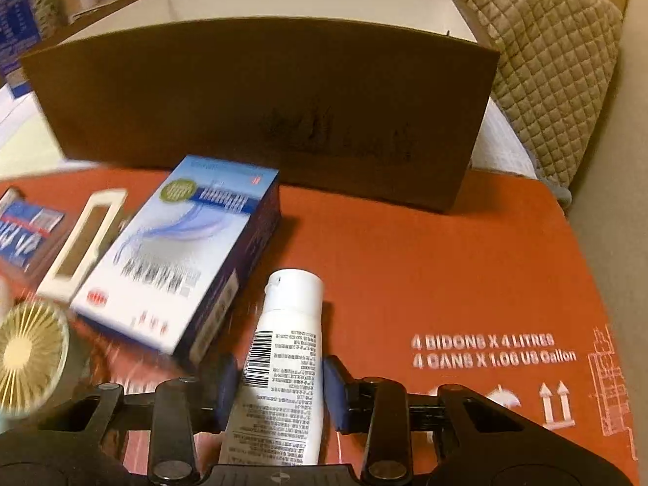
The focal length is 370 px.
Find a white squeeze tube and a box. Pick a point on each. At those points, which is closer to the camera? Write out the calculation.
White squeeze tube: at (276, 416), depth: about 12.0 cm
Box: at (164, 288), depth: about 15.9 cm
Depths: 12.0 < 15.9
Answer: white squeeze tube
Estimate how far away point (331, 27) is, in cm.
15.0
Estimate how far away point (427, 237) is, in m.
0.22
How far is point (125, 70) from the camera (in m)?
0.20
